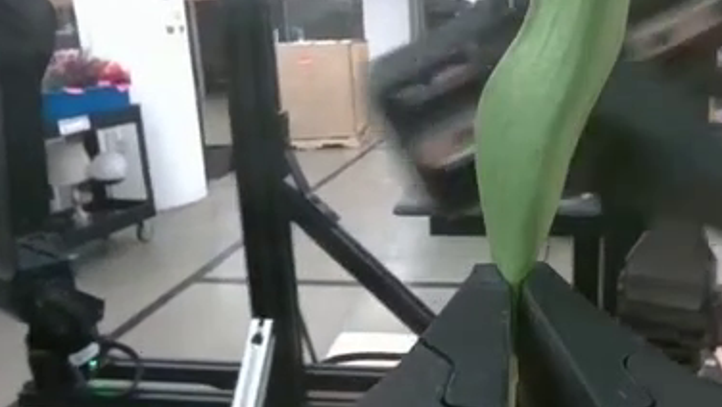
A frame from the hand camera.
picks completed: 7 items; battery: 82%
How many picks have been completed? 7 items
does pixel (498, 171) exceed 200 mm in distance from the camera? no
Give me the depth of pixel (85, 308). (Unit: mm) The camera is separated from pixel (85, 308) by 672 mm.
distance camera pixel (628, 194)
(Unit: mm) Seen from the camera, pixel (628, 194) lies at a depth of 152 mm.
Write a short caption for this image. Gripper holding a green leaf-like object
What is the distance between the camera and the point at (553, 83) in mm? The range from the camera to the point at (553, 83) is 97 mm.
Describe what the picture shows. A dark gripper holds a green, leaf-like object upright in front of a black metal frame, with a cart and a large brown box in the room behind.
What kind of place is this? It looks like an indoor workshop or lab with a pale tiled floor.
